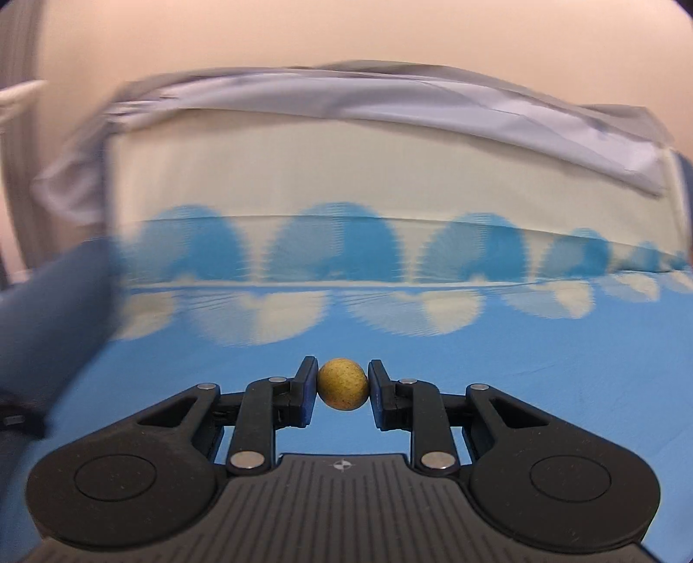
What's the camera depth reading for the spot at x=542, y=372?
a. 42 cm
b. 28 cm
a
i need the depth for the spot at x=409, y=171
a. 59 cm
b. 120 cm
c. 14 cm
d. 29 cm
a
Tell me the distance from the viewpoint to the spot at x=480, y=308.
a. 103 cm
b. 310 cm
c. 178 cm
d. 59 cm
d
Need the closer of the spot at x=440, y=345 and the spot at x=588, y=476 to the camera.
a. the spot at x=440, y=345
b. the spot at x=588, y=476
b
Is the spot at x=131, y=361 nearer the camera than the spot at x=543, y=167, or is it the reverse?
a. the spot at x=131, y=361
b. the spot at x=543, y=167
a
